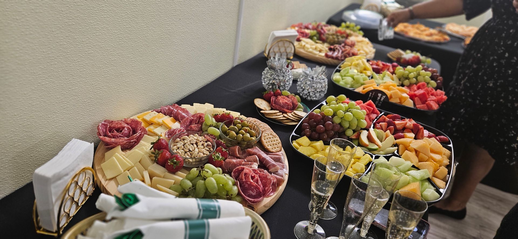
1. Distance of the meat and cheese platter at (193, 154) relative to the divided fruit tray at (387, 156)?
0.473 m.
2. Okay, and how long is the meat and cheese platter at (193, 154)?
0.400 m.
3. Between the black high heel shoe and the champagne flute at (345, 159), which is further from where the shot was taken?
The black high heel shoe.
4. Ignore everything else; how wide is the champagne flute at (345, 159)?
0.047 m.
